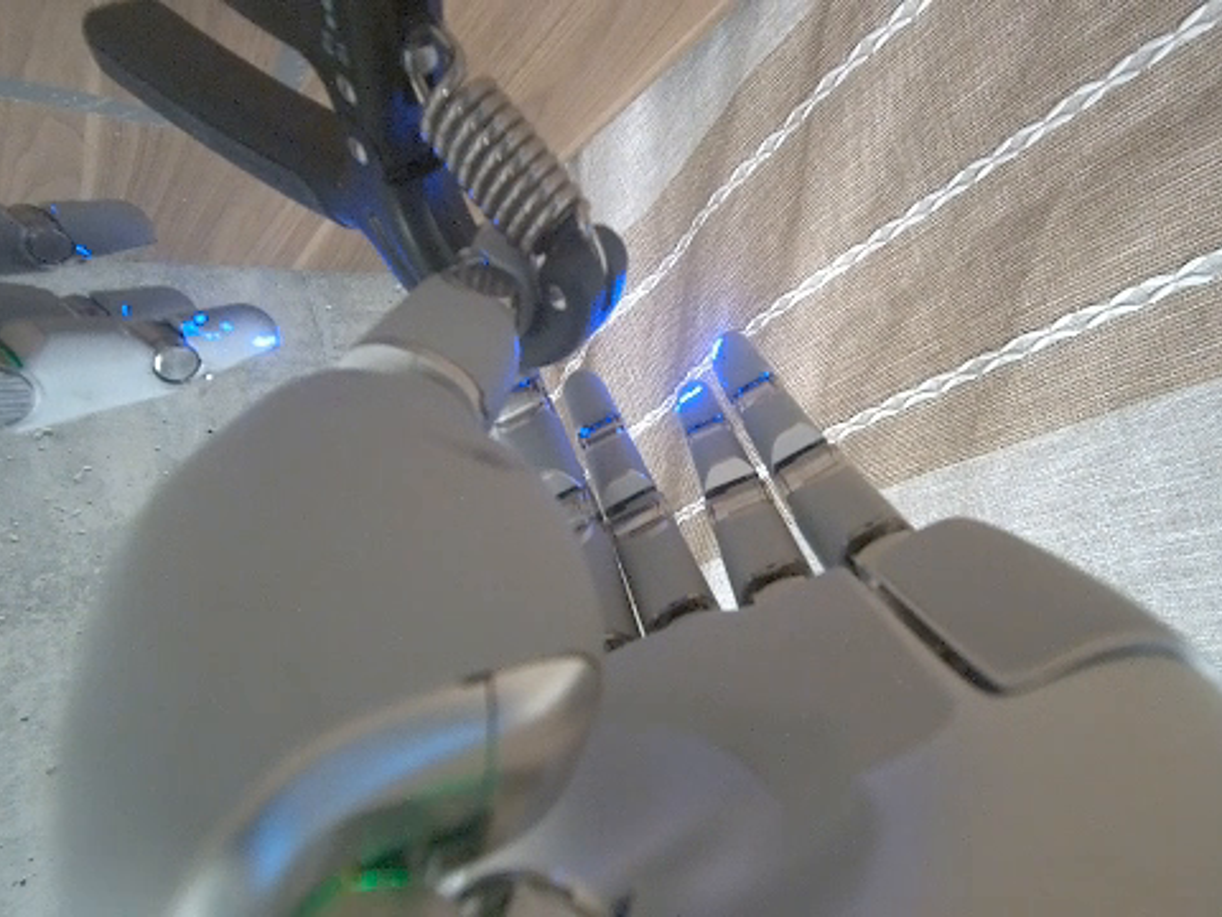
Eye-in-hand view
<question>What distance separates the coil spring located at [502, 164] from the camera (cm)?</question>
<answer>That's 9.6 centimeters.</answer>
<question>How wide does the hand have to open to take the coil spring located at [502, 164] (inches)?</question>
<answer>0.6 inches or so.</answer>
